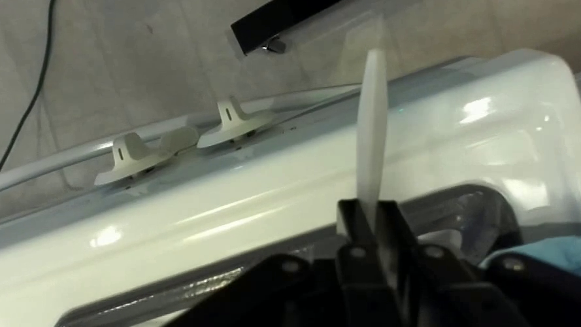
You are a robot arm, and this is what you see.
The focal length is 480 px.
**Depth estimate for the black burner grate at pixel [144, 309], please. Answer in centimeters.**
26.5 centimeters.

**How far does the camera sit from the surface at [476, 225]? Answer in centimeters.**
23.5 centimeters.

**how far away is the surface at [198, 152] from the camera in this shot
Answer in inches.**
12.8 inches.

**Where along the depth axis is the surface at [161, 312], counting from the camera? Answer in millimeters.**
265 millimeters.

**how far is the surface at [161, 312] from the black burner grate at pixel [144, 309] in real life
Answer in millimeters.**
10 millimeters.

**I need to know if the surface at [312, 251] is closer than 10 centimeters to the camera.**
Nope.

